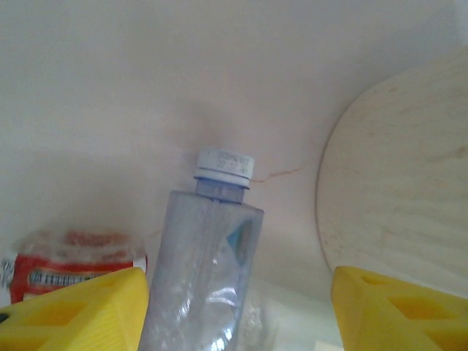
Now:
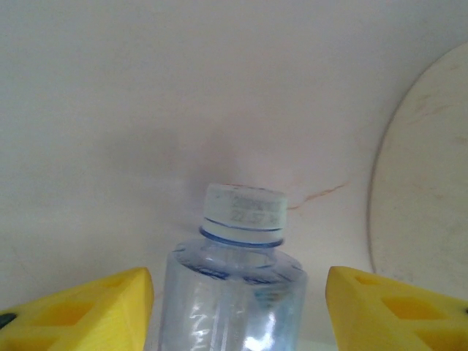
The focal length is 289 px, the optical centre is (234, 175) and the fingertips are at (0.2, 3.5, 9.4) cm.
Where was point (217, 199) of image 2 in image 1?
[208, 153]
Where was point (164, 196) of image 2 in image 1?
[169, 158]
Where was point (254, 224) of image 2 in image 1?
[231, 169]
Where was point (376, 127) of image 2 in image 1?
[325, 130]
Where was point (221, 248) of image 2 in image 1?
[208, 186]
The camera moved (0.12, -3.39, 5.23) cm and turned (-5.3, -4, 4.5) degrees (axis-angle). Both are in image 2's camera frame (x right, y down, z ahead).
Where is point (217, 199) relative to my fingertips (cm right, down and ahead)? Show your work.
Same point in image 1: (208, 153)
Lens distortion: small
Without the rotation = (208, 153) rotated by (5.3, 4, -4.5) degrees = (225, 127)
Disparity in y = 127 − 199 = -72 px
Pixels from centre = 127 − 175 = -48 px
Depth = (focal length × move down − pixels from centre × move ahead) / disparity = (289 × (-3.39) − (-48) × 5.23) / (-72) = (-979.71 − (-251.04)) / (-72) = -728.67 / (-72) = 10.1 cm
Right of the camera = (x − centre x) × depth / focal length = (217 − 234) × 10.1 / 289 = -0.6 cm
Down from the camera = (y − centre y) × depth / focal length = (199 − 175) × 10.1 / 289 = 0.8 cm
From the fingertips = (right, down, depth) − fingertips = (-0.6, 0.8, 10.1) − (0.2, 3.5, 9.4) = (-0.8, -2.7, 0.7) cm
Between the fingers? no
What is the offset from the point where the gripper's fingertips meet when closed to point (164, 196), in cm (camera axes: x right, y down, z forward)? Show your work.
Same point in image 1: (169, 158)
Lens distortion: small
Without the rotation = (169, 158) rotated by (5.3, 4, -4.5) degrees = (187, 136)
Disparity in y = 136 − 196 = -60 px
Pixels from centre = 136 − 175 = -39 px
Depth = (focal length × move down − pixels from centre × move ahead) / disparity = (289 × (-3.39) − (-39) × 5.23) / (-60) = (-979.71 − (-203.97)) / (-60) = -775.74 / (-60) = 12.9 cm
Right of the camera = (x − centre x) × depth / focal length = (164 − 234) × 12.9 / 289 = -3.1 cm
Down from the camera = (y − centre y) × depth / focal length = (196 − 175) × 12.9 / 289 = 0.9 cm
From the fingertips = (right, down, depth) − fingertips = (-3.1, 0.9, 12.9) − (0.2, 3.5, 9.4) = (-3.3, -2.6, 3.5) cm
Between the fingers? no
